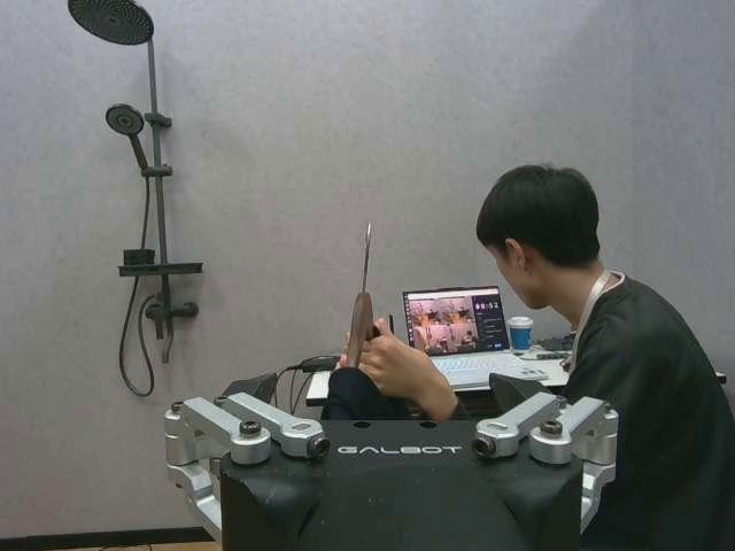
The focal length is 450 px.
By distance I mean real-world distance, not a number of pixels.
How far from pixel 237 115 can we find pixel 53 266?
94.1 cm

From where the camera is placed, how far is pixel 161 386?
1.792 metres

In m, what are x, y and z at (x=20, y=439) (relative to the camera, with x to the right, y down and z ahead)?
(-1.382, 0.649, 1.795)

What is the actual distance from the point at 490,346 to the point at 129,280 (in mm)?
1397

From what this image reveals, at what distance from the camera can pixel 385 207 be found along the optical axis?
1.763m

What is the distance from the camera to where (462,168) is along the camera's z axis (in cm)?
175.7

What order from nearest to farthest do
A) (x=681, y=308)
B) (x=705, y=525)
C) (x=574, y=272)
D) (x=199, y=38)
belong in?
1. (x=705, y=525)
2. (x=574, y=272)
3. (x=681, y=308)
4. (x=199, y=38)

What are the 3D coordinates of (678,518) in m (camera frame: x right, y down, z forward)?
(0.466, 0.356, 0.662)

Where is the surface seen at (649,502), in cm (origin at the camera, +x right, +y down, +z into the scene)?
(43.3, 33.9, 67.5)

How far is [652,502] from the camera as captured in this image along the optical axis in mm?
674

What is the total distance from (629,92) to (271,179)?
1440 mm

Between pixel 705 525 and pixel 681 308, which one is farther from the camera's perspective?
pixel 681 308

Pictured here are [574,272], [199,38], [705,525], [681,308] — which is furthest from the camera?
[199,38]

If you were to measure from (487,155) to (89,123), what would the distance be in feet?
5.101

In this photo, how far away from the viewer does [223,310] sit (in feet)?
5.834

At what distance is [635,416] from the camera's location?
25.50 inches

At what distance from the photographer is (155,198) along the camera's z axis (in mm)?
1743

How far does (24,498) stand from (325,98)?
2012mm

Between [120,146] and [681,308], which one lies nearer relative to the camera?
[681,308]

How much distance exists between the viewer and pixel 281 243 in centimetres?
176.7

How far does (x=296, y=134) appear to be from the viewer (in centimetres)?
174.3

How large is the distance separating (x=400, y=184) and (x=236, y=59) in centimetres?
79.5

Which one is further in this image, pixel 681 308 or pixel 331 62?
pixel 331 62
